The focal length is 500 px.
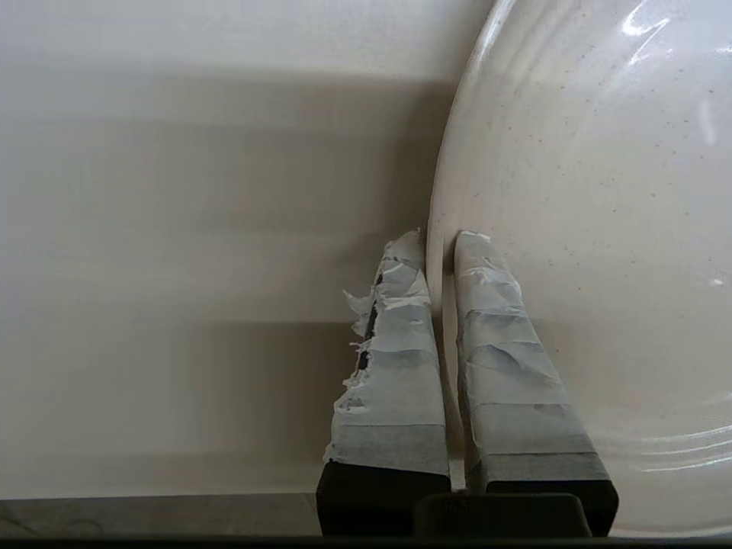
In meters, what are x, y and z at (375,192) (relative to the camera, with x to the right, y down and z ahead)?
(0.003, -0.021, 0.130)

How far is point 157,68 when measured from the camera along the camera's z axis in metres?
0.12

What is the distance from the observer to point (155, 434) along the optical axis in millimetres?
157

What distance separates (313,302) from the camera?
0.465 ft

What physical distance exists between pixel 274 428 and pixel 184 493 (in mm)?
40

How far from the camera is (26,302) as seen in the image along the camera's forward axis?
0.14m

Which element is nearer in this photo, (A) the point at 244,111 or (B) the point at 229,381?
(A) the point at 244,111

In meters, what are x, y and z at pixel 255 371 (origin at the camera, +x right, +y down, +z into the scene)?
(-0.033, 0.029, 0.150)

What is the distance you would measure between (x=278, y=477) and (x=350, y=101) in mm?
122

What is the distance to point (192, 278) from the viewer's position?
5.35 inches

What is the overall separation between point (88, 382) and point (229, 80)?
0.315 feet

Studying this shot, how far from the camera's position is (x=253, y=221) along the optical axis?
131 mm

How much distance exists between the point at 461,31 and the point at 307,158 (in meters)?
0.05

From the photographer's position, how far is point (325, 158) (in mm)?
125

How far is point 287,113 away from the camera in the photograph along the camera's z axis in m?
0.12

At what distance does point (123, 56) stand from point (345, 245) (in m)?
0.07

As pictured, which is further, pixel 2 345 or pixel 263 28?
pixel 2 345

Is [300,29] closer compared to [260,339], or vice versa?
[300,29]

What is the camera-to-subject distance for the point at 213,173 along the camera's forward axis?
125mm

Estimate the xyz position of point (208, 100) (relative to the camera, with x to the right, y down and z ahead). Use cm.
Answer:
(-3.7, -4.1, 11.8)
